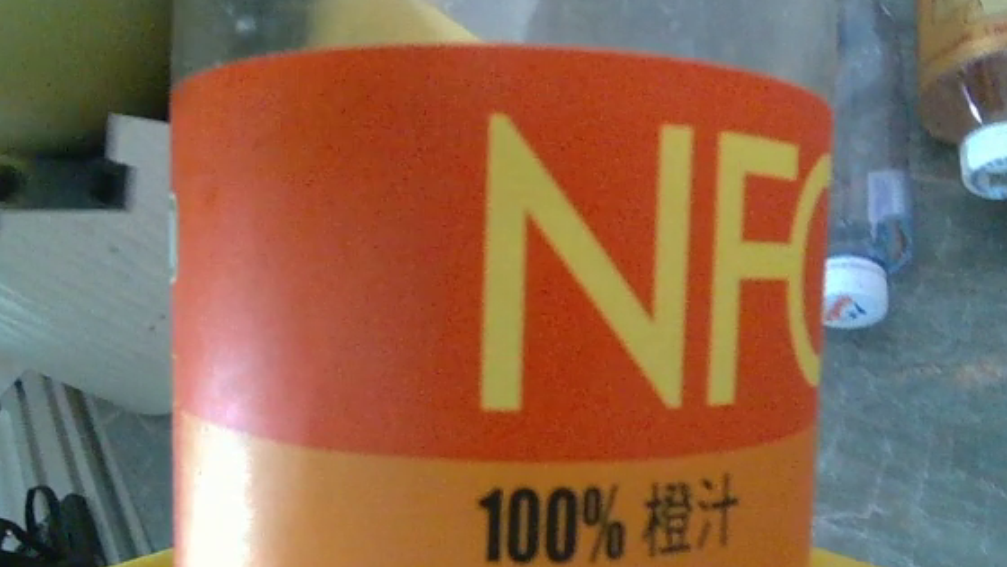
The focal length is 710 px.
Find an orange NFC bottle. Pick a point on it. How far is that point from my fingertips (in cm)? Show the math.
Where the fingertips would meet: at (491, 561), depth ≈ 9.3 cm
Orange NFC bottle: at (500, 117), depth ≈ 4.8 cm
Forward = object depth - fingertip depth = 4.8 - 9.3 = -4.5 cm
Right of the fingertips ≈ 0.0 cm
Down from the fingertips ≈ -4.7 cm
Distance = sqrt(forward^2 + right^2 + down^2) = sqrt((-4.5)^2 + 0.0^2 + (-4.7)^2) = 6.5 cm
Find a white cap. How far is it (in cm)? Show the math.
Position in the image: (1004, 153)
Edge pixels: (1005, 123), (1005, 198)
Size in the image = 198 - 123 = 75 px
Actual size ≈ 3.2 cm
Distance from the camera = focal length * actual size / size in the image = 710 * 3.2 / 75 = 30.3 cm
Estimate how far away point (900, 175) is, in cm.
31.6
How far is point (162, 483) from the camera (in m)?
0.494
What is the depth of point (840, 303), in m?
0.295
